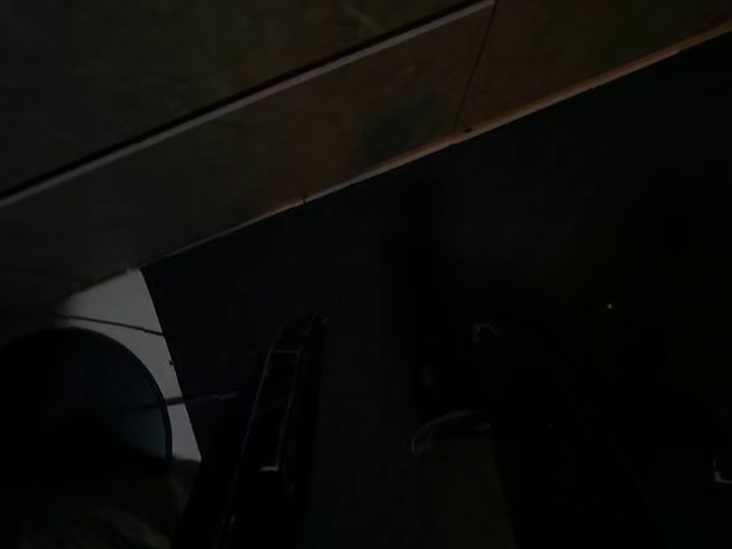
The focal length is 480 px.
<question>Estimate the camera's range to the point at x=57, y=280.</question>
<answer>~57.6 cm</answer>
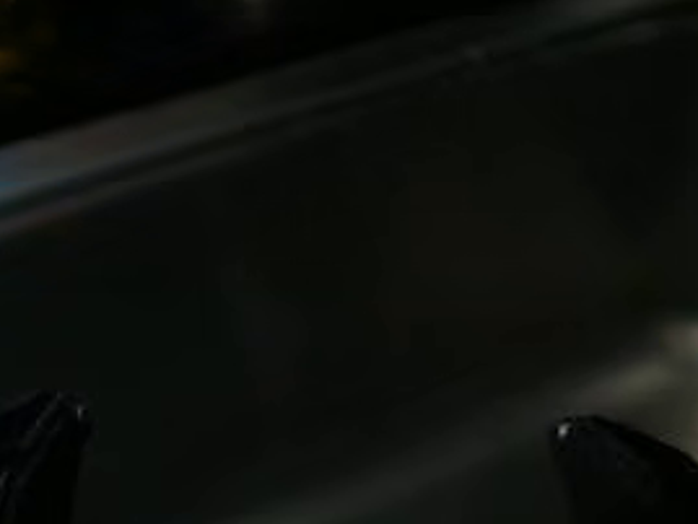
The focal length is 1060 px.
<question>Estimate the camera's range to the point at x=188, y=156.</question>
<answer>~39.0 cm</answer>
